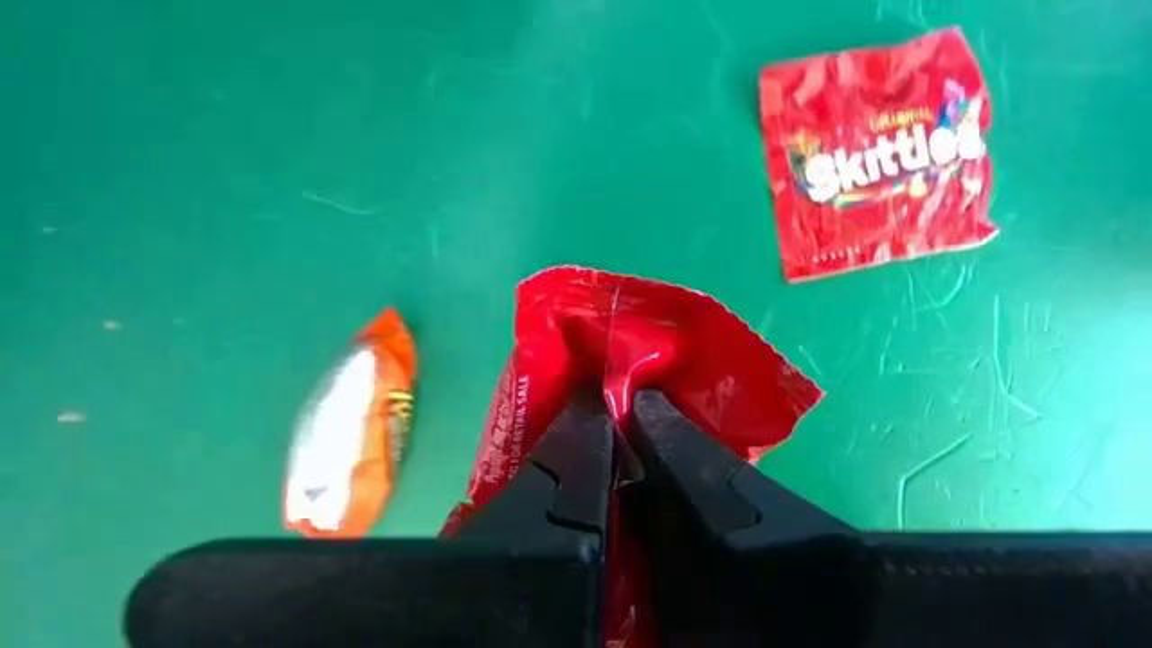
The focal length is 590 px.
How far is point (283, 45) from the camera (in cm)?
19.5
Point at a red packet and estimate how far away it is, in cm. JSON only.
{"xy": [873, 114], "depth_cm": 19.8}
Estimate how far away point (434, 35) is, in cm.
19.8
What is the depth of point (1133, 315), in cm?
22.0
